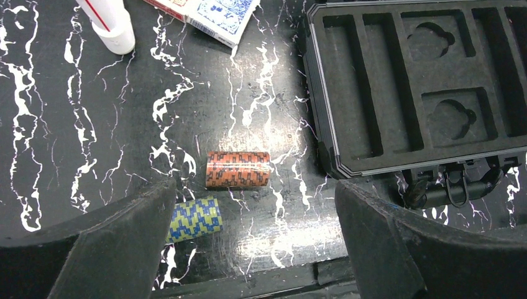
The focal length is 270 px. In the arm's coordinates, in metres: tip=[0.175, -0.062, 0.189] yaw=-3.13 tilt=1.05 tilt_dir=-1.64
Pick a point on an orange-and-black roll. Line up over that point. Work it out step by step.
Orange-and-black roll: at (237, 169)
Where the gripper would land: (234, 190)
Offset right in the image ≈ -0.001 m
Offset up in the image ≈ 0.021 m
Image right, in the arm's axes = (cos(yaw), sin(yaw)) = (cos(-3.13), sin(-3.13)) = (-1.000, -0.012)
Image up, in the arm's axes = (-sin(yaw), cos(yaw)) = (0.012, -1.000)
Move = offset right · image right + offset up · image up = -0.001 · (-1.000, -0.012) + 0.021 · (0.012, -1.000) = (0.001, -0.021) m
Target = tip + move = (0.175, -0.062) + (0.001, -0.021) = (0.176, -0.083) m
Length of the move = √(0.001² + (-0.021)²) = 0.021 m
Lined up before the move (within 0.02 m)? 0.021 ≥ 0.02, so no
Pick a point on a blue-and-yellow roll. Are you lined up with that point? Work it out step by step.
Blue-and-yellow roll: at (196, 221)
Where the gripper would land: (234, 190)
Offset right in the image ≈ -0.040 m
Offset up in the image ≈ -0.033 m
Image right, in the arm's axes = (cos(yaw), sin(yaw)) = (cos(-3.13), sin(-3.13)) = (-1.000, -0.012)
Image up, in the arm's axes = (-sin(yaw), cos(yaw)) = (0.012, -1.000)
Move = offset right · image right + offset up · image up = -0.040 · (-1.000, -0.012) + (-0.033) · (0.012, -1.000) = (0.040, 0.033) m
Target = tip + move = (0.175, -0.062) + (0.040, 0.033) = (0.215, -0.029) m
Length of the move = √(0.040² + 0.033²) = 0.052 m
Lined up (within 0.02 m)? 0.052 ≥ 0.02, so no
